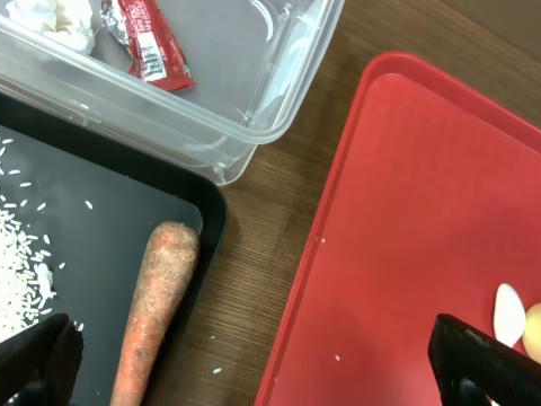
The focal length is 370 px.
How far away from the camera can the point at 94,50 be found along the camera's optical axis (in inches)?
10.59

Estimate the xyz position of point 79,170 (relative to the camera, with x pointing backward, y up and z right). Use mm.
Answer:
(-251, 23, -135)

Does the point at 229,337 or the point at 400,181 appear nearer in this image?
the point at 229,337

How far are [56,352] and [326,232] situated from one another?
0.236 m

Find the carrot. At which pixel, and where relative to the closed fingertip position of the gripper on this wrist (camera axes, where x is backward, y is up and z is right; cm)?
(154, 298), offset (-12.8, -2.5, -6.6)

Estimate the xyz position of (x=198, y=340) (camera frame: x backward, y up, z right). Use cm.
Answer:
(-25.5, -9.6, -5.1)

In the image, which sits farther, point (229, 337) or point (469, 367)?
point (229, 337)

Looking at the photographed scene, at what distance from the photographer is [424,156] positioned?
1.129ft

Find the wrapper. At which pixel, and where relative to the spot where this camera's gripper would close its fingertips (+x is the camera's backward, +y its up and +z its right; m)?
(148, 40), offset (-0.170, 0.154, -0.085)

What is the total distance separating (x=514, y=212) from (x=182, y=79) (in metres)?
0.334

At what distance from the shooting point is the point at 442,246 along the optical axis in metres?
0.330

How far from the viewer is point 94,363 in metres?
0.231

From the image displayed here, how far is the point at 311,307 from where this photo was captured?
11.12 inches

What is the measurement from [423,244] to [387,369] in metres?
0.109

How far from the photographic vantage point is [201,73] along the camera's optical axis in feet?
0.956

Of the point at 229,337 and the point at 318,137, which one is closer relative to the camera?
the point at 229,337

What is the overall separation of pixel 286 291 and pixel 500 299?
0.201 meters

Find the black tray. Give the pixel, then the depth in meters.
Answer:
(121, 192), 0.257 meters

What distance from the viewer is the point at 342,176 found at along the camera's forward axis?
0.313 meters

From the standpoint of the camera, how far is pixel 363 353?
0.288m
